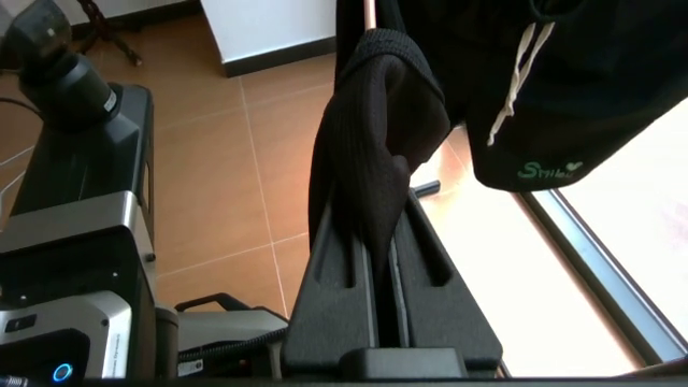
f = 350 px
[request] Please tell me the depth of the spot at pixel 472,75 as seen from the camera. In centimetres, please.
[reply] 46.0 centimetres
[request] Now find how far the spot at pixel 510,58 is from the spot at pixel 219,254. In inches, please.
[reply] 44.4 inches
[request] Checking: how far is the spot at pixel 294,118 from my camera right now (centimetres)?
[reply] 162.8 centimetres
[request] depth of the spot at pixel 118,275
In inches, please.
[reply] 15.0 inches
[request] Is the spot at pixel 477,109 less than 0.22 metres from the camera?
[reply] No
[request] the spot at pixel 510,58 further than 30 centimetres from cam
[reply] Yes
